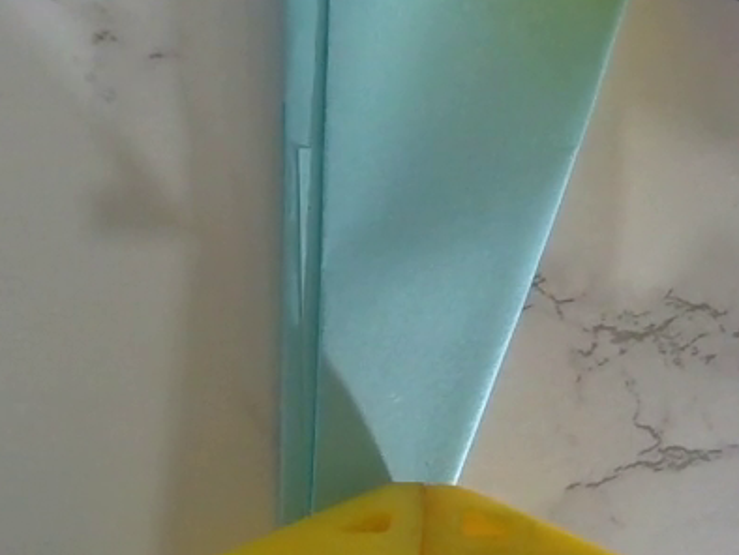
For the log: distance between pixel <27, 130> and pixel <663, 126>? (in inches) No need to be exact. Approximately 3 inches.
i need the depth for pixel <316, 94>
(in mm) Approximately 84 millimeters.
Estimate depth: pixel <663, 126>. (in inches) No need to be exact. Approximately 4 inches.
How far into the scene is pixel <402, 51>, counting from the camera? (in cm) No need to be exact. Approximately 9 centimeters.
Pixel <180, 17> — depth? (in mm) Approximately 78 millimeters.
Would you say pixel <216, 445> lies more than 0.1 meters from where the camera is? No.
